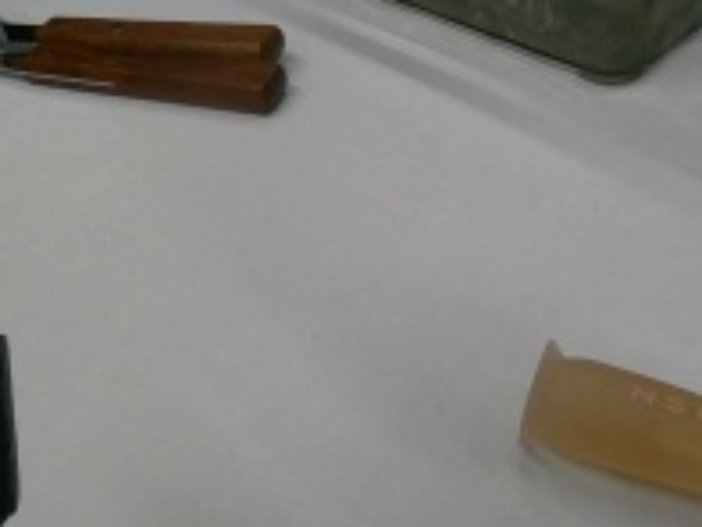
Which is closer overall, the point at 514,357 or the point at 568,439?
the point at 568,439

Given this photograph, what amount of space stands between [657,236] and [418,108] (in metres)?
0.080

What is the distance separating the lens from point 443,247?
190mm

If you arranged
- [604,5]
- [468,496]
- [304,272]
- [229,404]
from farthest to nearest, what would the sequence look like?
[604,5], [304,272], [229,404], [468,496]

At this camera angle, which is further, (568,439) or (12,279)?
(12,279)

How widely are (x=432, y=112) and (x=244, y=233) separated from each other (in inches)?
2.70

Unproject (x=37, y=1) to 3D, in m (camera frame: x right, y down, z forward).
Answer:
(-0.130, -0.108, 0.318)

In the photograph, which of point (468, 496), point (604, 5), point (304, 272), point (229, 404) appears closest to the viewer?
point (468, 496)

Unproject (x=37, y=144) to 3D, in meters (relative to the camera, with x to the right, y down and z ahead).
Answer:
(-0.100, -0.038, 0.243)

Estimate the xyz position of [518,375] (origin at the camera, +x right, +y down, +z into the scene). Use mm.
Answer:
(34, 23, 162)

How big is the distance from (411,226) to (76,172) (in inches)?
4.13

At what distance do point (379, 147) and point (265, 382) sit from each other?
0.084m

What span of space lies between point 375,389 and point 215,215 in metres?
0.074

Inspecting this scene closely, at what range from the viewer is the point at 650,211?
0.628ft

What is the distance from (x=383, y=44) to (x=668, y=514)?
0.174 metres

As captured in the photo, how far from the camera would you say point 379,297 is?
0.181 m

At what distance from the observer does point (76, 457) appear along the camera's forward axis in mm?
158

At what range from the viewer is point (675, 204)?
0.630 feet

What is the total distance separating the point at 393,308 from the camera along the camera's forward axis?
0.585 feet

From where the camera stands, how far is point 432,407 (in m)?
0.158

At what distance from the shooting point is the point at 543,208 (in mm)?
196

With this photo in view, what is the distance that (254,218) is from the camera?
0.206 meters

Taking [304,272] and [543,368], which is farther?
[304,272]
